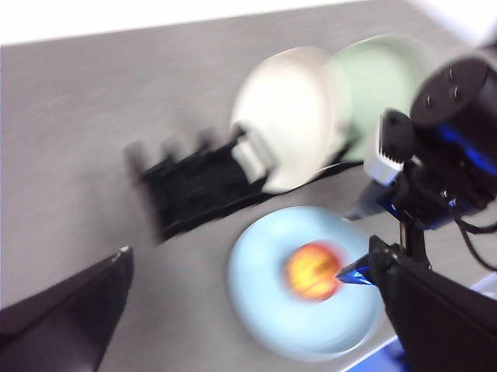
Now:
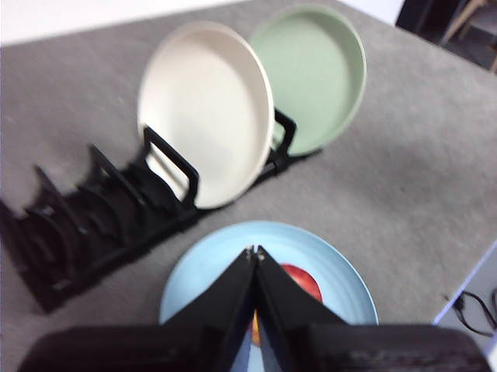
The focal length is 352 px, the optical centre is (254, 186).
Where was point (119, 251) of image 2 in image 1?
[209, 210]
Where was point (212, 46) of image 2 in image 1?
[303, 72]
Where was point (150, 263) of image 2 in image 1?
[227, 223]
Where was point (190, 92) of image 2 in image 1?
[279, 101]
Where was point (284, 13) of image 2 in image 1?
[368, 44]
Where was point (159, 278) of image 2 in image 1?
[232, 234]
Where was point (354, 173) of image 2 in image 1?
hidden
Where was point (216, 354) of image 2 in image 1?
on the gripper
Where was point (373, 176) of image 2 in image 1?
hidden
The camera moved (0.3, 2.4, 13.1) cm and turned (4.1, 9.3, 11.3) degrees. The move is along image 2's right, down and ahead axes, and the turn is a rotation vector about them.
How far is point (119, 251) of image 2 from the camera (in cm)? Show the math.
Match in image 1: (209, 210)
Lens distortion: small
With the camera's turn undone = (209, 210) rotated by (-4.1, -9.3, -11.3) degrees = (157, 251)
Parallax in x = 157 - 119 = 38 px
Pixels from centre = 157 - 254 = -97 px
Depth = (focal length * move right - pixels from centre * move ahead) / parallax = (352 * 0.3 - (-97) * 13.1) / 38 = (105.6 - (-1270.7)) / 38 = 1376.3 / 38 = 36.2 cm
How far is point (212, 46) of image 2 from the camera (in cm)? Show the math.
Match in image 1: (303, 72)
Lens distortion: small
With the camera's turn undone = (303, 72) rotated by (-4.1, -9.3, -11.3) degrees = (225, 98)
Parallax in y = 98 - 46 = 52 px
Pixels from centre = 98 - 186 = -88 px
Depth = (focal length * move down - pixels from centre * move ahead) / parallax = (352 * 2.4 - (-88) * 13.1) / 52 = (844.8 - (-1152.8)) / 52 = 1997.6 / 52 = 38.4 cm
